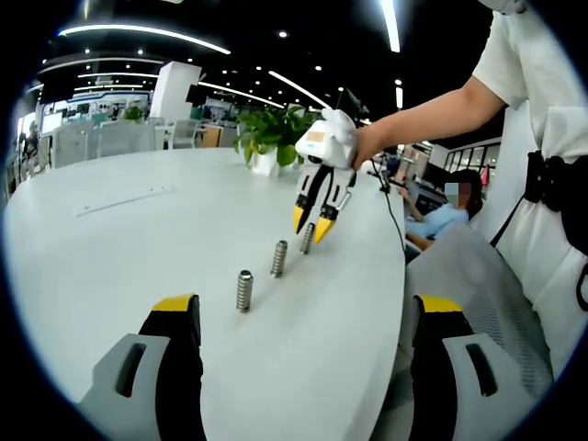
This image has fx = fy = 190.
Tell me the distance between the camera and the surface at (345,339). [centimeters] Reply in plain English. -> 19.6 centimeters or so.
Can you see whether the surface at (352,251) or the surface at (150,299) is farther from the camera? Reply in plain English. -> It would be the surface at (352,251).
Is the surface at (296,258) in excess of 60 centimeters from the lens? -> nope
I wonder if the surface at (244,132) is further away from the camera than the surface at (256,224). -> yep
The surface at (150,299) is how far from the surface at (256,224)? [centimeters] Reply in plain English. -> Somewhere around 26.4 centimeters.
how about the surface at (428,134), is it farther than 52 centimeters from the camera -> nope
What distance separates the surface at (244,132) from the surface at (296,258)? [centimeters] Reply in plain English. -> It's about 63.3 centimeters.
